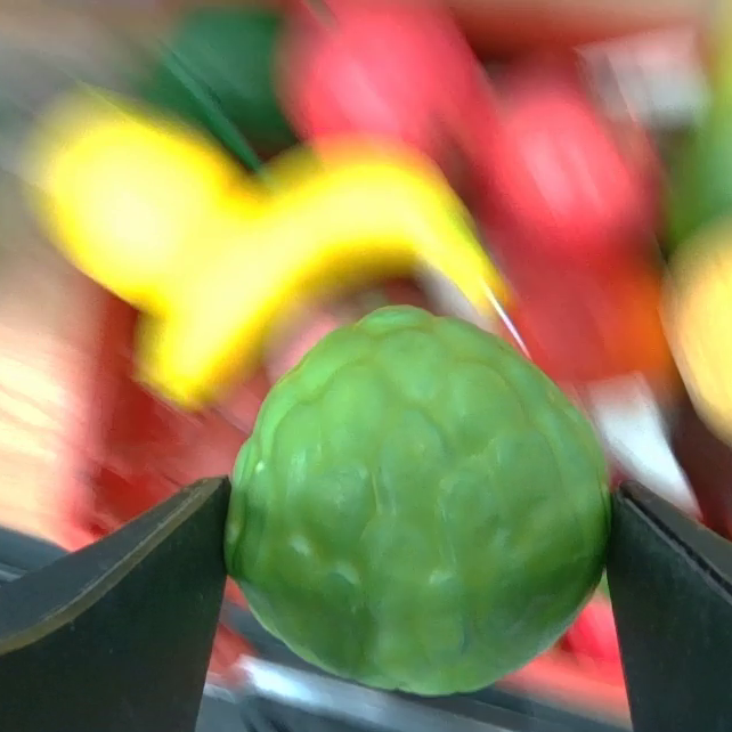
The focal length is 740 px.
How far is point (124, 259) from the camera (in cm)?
28.9
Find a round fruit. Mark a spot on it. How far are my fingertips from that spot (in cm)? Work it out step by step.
Where the fingertips would meet: at (409, 493), depth ≈ 14.9 cm
Round fruit: at (419, 503), depth ≈ 11.5 cm
Forward = object depth − fingertip depth = 11.5 − 14.9 = -3.4 cm
Right of the fingertips ≈ 0.2 cm
Down from the fingertips ≈ -0.2 cm
Straight-line distance = √(forward² + right² + down²) = √((-3.4)² + 0.2² + (-0.2)²) = 3.4 cm
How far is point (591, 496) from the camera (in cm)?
12.9
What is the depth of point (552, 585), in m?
0.12
